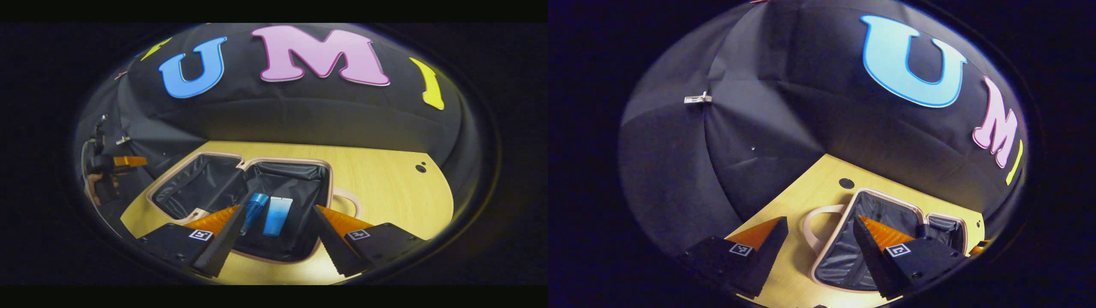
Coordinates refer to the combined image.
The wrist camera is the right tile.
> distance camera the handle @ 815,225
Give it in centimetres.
About 29.8 centimetres
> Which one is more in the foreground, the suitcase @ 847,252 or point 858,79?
The suitcase @ 847,252
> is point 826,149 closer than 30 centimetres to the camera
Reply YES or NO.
NO
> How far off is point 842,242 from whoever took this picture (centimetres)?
About 22.1 centimetres
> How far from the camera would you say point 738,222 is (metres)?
About 0.386 metres
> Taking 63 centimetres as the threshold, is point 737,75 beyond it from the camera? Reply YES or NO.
NO
